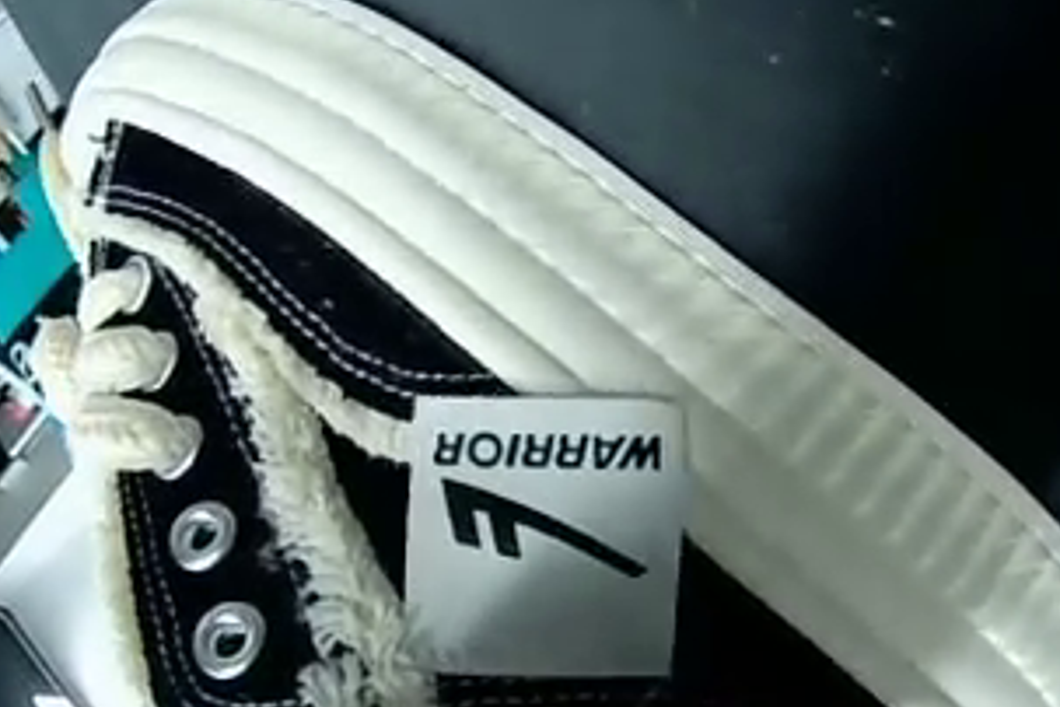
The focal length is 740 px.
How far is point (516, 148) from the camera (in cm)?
9.7
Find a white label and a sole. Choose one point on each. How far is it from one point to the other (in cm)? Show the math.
White label: pixel (547, 498), depth ≈ 8.2 cm
Sole: pixel (883, 533), depth ≈ 7.5 cm
Gap in the image plane ≈ 3.7 cm
Depth gap = 8.2 − 7.5 = 0.7 cm
Total distance = √(gap in the image plane² + depth gap²) = √(3.7² + 0.7²) = 3.8 cm
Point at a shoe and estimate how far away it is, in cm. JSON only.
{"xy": [330, 229], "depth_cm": 9.8}
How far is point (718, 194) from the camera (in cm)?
9.1
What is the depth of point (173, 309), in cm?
11.6
